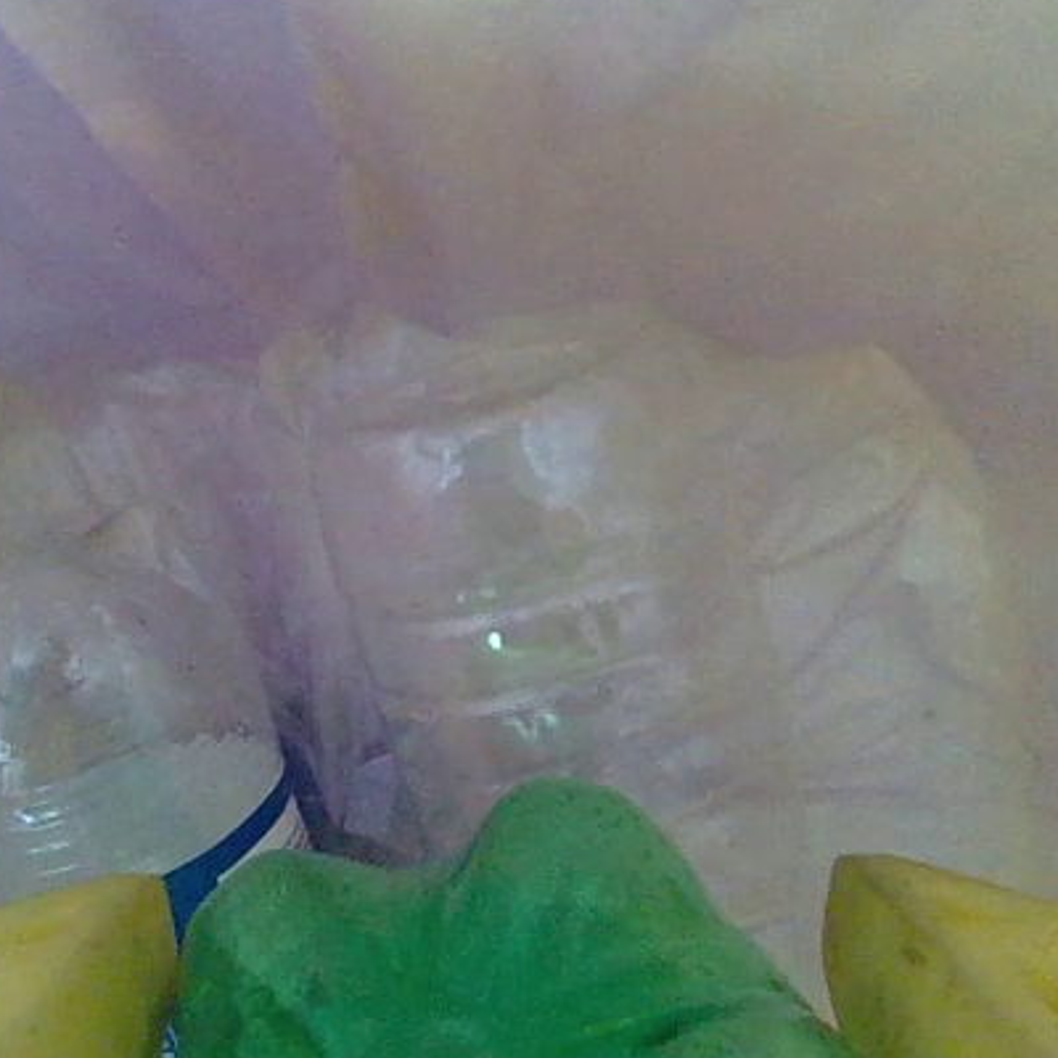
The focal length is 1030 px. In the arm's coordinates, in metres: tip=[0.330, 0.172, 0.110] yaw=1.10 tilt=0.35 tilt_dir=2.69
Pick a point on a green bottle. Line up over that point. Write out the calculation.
Green bottle: at (472, 1054)
Going straight down, the gripper lands at: (497, 915)
Error right in the picture ~ -0.002 m
Error up in the picture ~ -0.002 m
Picture right, in the arm's axes = (cos(yaw), sin(yaw)) = (cos(1.10), sin(1.10)) = (0.454, 0.891)
Picture up, in the arm's axes = (-sin(yaw), cos(yaw)) = (-0.891, 0.454)
Move = error right * picture right + error up * picture up = -0.002 * (0.454, 0.891) + (-0.002) * (-0.891, 0.454) = (0.001, -0.003) m
New position = tip + move = (0.330, 0.172) + (0.001, -0.003) = (0.331, 0.169) m
Length of the move = sqrt(0.001**2 + (-0.003)**2) = 0.003 m
Lined up already (within 0.02 m)? 0.003 < 0.02, so yes
